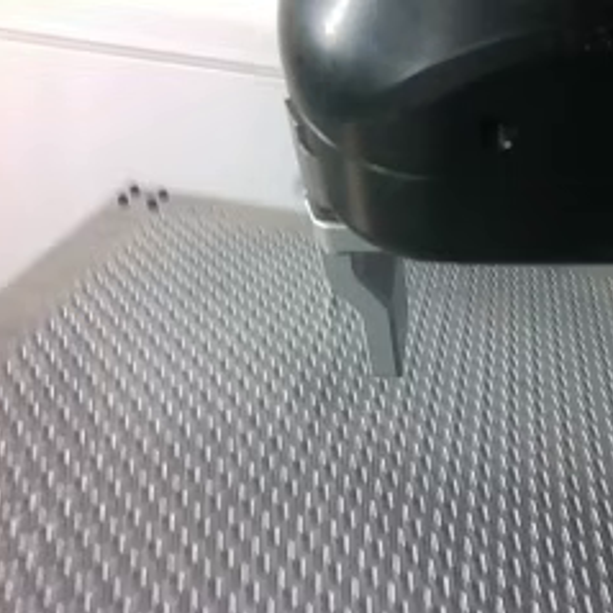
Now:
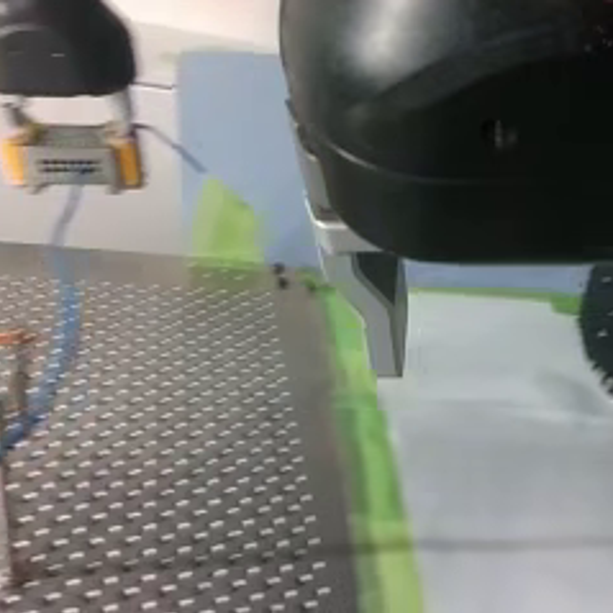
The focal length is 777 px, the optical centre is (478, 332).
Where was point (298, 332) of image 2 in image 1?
out of view
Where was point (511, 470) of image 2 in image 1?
out of view
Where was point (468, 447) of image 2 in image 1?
out of view
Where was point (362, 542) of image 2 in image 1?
out of view
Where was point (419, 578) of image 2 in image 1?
out of view
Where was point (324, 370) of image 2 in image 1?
out of view
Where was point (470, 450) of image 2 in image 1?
out of view
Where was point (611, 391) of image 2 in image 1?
out of view
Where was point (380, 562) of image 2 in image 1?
out of view
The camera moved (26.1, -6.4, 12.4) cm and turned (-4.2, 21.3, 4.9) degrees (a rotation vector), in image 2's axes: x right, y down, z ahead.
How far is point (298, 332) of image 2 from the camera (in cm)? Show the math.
In image 1: out of view, so can't triangulate
Estimated depth ≈ 72.5 cm
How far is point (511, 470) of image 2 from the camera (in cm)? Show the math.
In image 1: out of view, so can't triangulate
Estimated depth ≈ 64.8 cm
